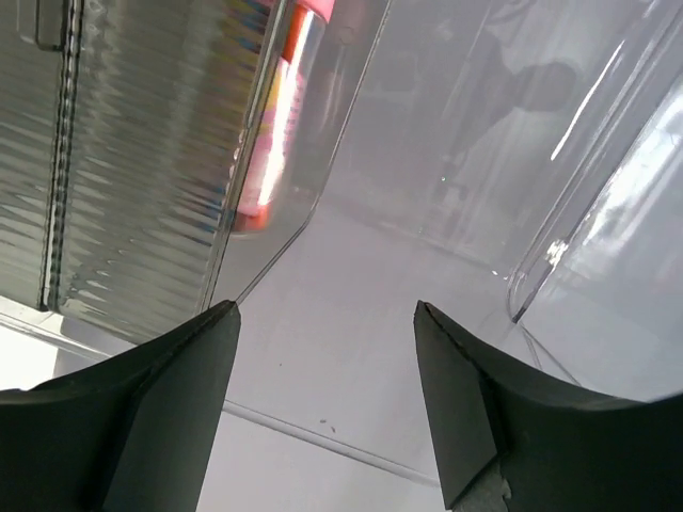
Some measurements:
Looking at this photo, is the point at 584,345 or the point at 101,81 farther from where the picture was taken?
The point at 584,345 sits farther back.

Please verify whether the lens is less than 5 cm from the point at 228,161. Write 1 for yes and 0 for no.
0

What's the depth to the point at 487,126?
Somewhere near 29.0 cm.

